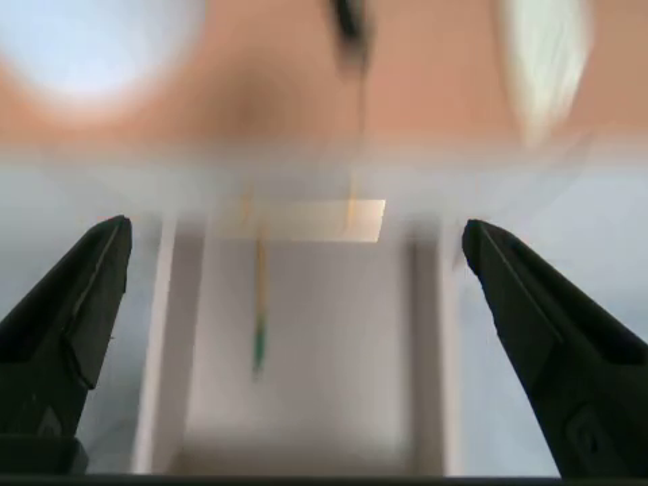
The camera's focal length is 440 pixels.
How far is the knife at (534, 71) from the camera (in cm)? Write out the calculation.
Physical size ≈ 4.8 cm
Edges: (506, 71), (583, 71)
Apparent size = 583 − 506 = 77 px
Distance from the camera = focal length × physical size / apparent size = 440 × 4.8 / 77 = 27.4 cm
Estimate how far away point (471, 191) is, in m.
0.305
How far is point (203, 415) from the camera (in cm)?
62.4
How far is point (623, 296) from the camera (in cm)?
64.4
